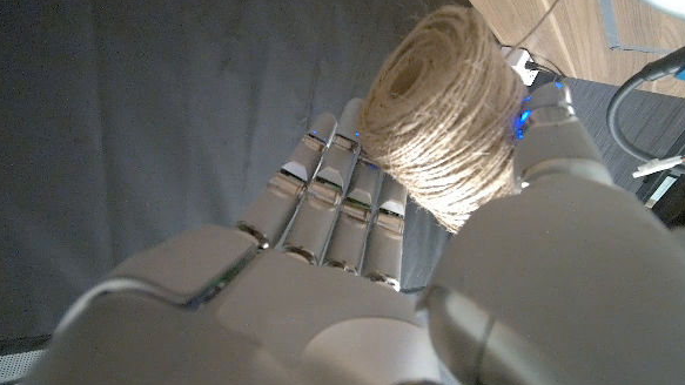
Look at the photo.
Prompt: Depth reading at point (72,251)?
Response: Roughly 17.8 inches from the viewpoint.

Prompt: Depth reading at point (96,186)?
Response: Roughly 16.8 inches from the viewpoint.

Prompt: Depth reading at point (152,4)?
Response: Roughly 14.5 inches from the viewpoint.

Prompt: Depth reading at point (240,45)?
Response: Roughly 16.9 inches from the viewpoint.

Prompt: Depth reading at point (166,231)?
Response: Roughly 19.9 inches from the viewpoint.

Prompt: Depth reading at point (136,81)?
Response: Roughly 15.6 inches from the viewpoint.

